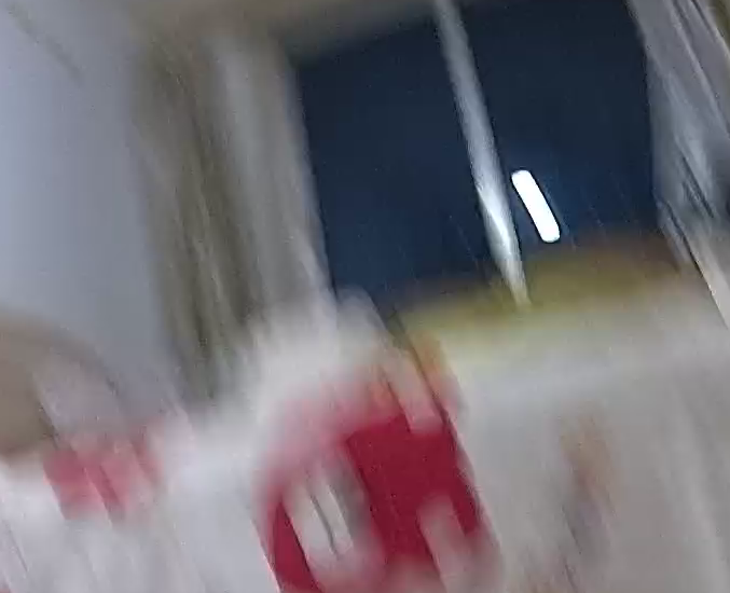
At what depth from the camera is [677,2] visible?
10.429 feet

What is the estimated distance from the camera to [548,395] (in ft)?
2.304

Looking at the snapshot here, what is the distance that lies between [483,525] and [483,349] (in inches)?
6.39

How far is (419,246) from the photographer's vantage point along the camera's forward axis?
3.410 metres

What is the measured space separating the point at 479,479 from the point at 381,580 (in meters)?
0.133

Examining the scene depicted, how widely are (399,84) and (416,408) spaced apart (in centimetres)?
306.8

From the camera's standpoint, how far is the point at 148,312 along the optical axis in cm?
288.8

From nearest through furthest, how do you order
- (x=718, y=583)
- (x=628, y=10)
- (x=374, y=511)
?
(x=718, y=583) < (x=374, y=511) < (x=628, y=10)

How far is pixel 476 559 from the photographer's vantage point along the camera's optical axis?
686mm

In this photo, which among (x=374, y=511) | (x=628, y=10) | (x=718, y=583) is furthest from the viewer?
(x=628, y=10)

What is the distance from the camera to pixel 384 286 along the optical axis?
344.5cm

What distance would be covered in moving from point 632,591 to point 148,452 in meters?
0.543

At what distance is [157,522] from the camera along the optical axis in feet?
2.697

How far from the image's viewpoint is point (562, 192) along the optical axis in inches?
130.50

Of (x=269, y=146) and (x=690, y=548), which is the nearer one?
(x=690, y=548)

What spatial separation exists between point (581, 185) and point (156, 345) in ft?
6.003

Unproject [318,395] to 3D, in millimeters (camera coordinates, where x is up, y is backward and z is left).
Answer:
(-98, -793, 46)

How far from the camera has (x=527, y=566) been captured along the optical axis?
667 millimetres

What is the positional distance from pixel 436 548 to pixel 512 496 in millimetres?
86

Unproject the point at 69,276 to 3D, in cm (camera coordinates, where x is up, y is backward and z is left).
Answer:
(9.4, -247.9, 94.5)

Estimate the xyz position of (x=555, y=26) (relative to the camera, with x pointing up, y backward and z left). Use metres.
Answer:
(1.270, -3.479, -0.847)

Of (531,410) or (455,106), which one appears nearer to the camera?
(531,410)

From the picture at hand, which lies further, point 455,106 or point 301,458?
point 455,106
